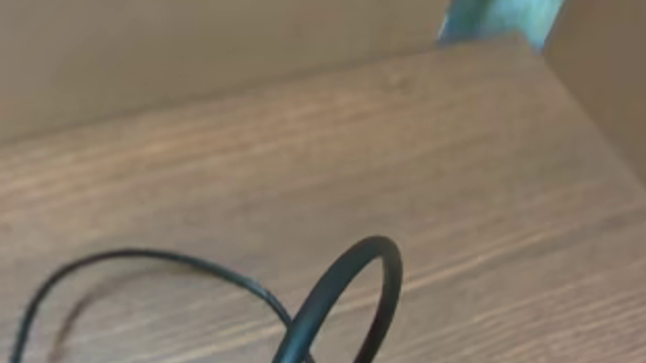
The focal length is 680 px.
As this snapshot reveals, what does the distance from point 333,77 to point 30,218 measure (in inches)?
8.59

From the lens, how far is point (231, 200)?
0.400m

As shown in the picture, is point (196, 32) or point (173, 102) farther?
point (173, 102)

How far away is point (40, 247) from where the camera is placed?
1.200 feet

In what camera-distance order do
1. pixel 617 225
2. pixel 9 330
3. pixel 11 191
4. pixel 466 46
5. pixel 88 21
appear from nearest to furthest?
pixel 9 330 < pixel 88 21 < pixel 11 191 < pixel 617 225 < pixel 466 46

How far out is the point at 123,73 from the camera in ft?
1.303

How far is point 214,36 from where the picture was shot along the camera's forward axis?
40.3cm

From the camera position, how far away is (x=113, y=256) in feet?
1.206

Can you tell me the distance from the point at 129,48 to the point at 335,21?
0.434 ft

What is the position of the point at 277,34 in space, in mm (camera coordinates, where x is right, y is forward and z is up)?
(-30, 425, 93)

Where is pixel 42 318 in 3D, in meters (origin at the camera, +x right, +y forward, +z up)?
(-0.147, 0.342, -0.072)

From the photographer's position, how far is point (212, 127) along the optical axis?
431mm

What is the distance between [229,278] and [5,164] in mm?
157

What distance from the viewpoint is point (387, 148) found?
43.6cm

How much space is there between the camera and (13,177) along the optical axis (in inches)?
15.37

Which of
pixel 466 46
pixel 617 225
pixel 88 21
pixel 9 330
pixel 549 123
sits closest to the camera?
pixel 9 330

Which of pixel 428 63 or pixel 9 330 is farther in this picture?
pixel 428 63

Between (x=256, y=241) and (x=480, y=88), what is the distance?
200 mm

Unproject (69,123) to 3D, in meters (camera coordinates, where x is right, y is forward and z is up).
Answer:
(-0.159, 0.411, 0.036)

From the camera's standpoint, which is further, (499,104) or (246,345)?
(499,104)

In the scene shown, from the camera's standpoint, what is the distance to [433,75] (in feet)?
1.573

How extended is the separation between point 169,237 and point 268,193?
0.065m

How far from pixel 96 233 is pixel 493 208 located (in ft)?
0.774
